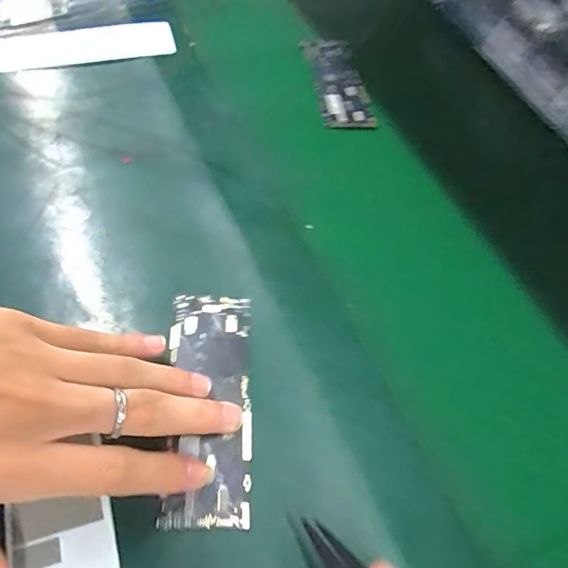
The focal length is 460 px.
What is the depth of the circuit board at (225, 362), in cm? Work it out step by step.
Edge pixels: (212, 297), (203, 529)
Physical span ≈ 12.5 cm
Span in the image = sqrt((212 - 203)^2 + (529 - 297)^2) = 232 px
Distance from the camera = focal length * physical span / span in the image = 460 * 12.5 / 232 = 24.8 cm
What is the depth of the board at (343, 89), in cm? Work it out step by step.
Edge pixels: (323, 38), (350, 129)
Physical span ≈ 8.6 cm
Span in the image = sqrt((350 - 323)^2 + (129 - 38)^2) = 95 px
Distance from the camera = focal length * physical span / span in the image = 460 * 8.6 / 95 = 41.6 cm
